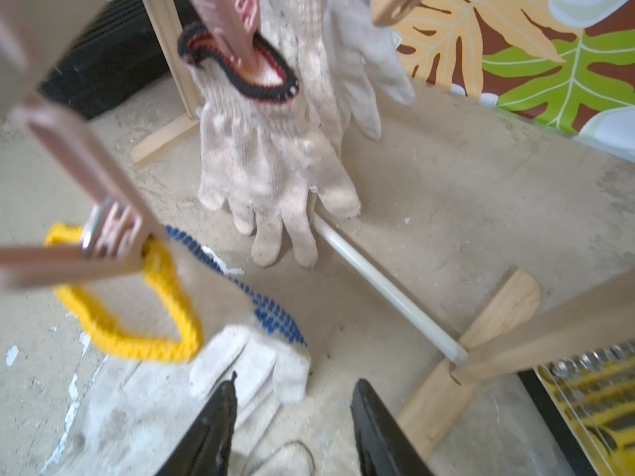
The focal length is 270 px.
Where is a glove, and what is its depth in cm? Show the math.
Location: (269, 158)
Edge pixels: (188, 27), (314, 263)
Span in the image = √((314 − 188)² + (263 − 27)²) = 268 px
True span ≈ 20.6 cm
Distance from the camera = focal length × true span ÷ span in the image = 270 × 20.6 ÷ 268 = 20.8 cm
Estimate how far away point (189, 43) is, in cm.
12.3
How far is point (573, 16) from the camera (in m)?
0.307
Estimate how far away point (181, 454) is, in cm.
6.4
